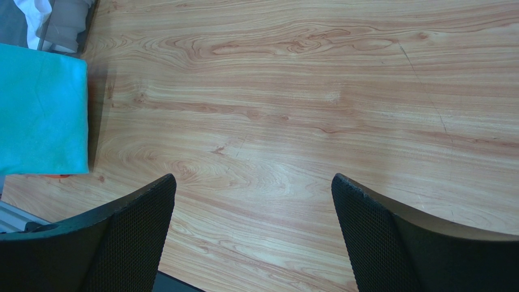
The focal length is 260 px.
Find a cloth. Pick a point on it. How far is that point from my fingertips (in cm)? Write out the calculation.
Where the fingertips would meet: pixel (255, 175), depth ≈ 14.9 cm
Cloth: pixel (43, 121), depth ≈ 45.8 cm
Ahead = object depth − fingertip depth = 45.8 − 14.9 = 30.9 cm
Right of the fingertips ≈ -37.6 cm
Down from the fingertips ≈ -6.0 cm
Straight-line distance = √(ahead² + right² + down²) = √(30.9² + (-37.6)² + (-6.0)²) = 49.0 cm
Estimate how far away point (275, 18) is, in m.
0.374
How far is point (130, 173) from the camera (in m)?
0.461
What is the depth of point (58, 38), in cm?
50.0
